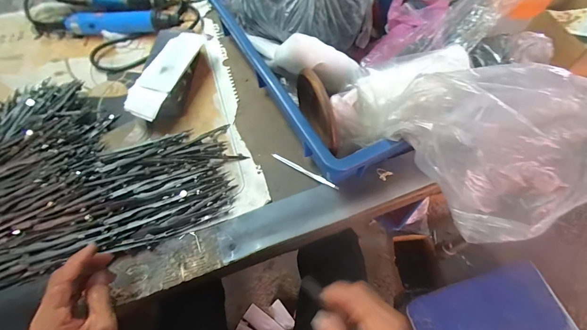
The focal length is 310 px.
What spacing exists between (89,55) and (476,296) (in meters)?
1.021

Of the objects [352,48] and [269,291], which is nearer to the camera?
[352,48]

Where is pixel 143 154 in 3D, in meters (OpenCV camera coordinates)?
(-0.196, -0.013, 0.399)

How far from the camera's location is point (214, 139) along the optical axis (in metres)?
0.443

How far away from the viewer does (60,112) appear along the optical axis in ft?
1.406

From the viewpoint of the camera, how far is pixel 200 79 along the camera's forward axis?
1.662ft

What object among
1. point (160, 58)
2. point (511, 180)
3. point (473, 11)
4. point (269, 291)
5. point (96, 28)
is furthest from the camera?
point (269, 291)

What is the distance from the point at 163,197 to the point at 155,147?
7.3 centimetres

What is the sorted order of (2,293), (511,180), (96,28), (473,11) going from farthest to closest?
(96,28) > (473,11) > (2,293) > (511,180)

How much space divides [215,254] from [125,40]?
0.441m

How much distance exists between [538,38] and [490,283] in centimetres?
65.4

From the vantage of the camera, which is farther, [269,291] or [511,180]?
[269,291]

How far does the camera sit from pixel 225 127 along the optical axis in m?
0.456

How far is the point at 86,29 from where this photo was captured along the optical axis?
21.04 inches

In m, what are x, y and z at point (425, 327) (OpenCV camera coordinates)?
(0.334, 0.412, 0.775)

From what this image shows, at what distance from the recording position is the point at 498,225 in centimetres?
29.5

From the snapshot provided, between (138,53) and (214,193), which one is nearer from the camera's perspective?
(214,193)

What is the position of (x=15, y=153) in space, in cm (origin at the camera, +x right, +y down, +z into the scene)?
(-34.6, -1.4, 38.1)

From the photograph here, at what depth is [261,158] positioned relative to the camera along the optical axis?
17.16 inches

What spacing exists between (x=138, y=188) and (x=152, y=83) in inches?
6.45

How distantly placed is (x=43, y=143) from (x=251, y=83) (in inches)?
11.62

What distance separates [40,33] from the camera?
532mm

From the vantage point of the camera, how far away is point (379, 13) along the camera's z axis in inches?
21.03
